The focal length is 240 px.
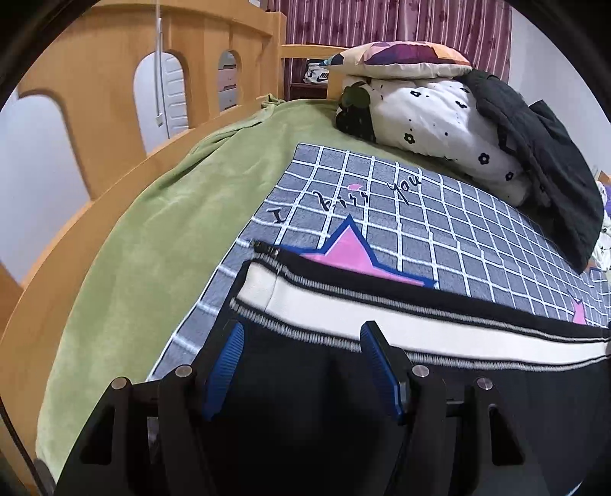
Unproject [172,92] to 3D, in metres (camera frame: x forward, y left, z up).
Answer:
(0.793, 0.636, 0.853)

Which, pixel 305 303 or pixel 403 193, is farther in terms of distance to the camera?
pixel 403 193

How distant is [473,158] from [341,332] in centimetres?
45.2

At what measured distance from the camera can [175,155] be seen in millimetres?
319

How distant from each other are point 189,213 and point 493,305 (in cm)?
36.5

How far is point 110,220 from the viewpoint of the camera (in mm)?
216

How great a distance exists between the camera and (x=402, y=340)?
0.162m

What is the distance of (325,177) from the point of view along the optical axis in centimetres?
33.3

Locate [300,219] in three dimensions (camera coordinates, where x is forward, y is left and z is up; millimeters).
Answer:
(260, 2, 52)

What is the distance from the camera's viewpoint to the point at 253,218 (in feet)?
0.841

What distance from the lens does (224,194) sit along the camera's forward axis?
288 millimetres

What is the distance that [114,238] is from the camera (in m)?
0.210

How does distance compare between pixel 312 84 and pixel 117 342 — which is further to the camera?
pixel 312 84

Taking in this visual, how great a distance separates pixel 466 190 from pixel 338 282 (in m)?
0.341

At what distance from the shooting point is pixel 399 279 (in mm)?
214

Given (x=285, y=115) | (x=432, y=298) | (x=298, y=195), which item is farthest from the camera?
(x=285, y=115)

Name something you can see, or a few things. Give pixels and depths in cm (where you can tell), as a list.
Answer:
- grey checked blanket (438, 221): 28.5 cm
- green sheet (133, 237): 22.1 cm
- folded white floral quilt (438, 118): 33.4 cm
- wooden rail (81, 158)

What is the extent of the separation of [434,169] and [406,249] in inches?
11.50
